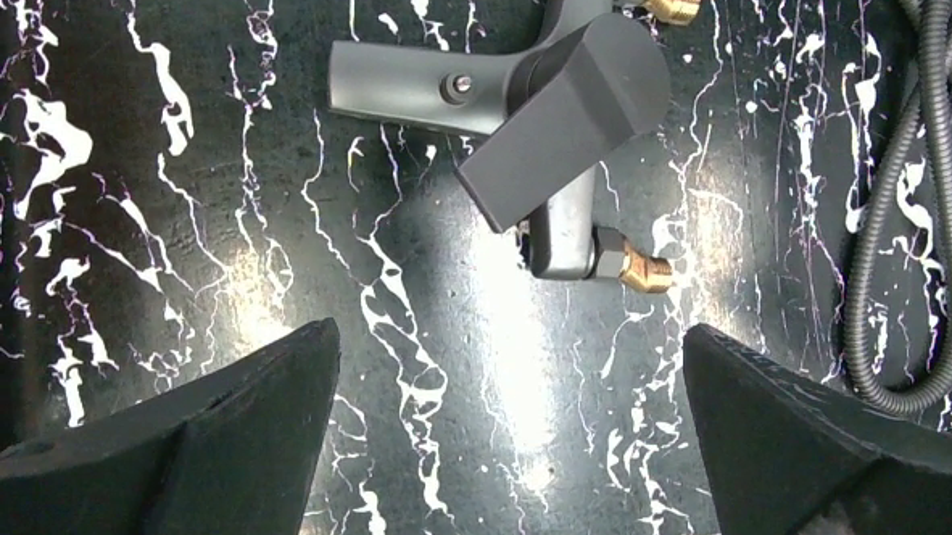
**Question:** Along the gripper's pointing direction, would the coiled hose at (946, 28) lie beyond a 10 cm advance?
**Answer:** Yes

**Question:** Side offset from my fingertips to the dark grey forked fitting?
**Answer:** Right: 1.2 cm

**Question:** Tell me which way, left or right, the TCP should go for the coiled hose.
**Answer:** Right

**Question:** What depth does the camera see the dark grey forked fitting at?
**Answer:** 21.8 cm

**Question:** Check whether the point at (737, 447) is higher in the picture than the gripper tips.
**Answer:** No

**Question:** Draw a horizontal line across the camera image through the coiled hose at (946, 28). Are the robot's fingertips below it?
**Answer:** Yes

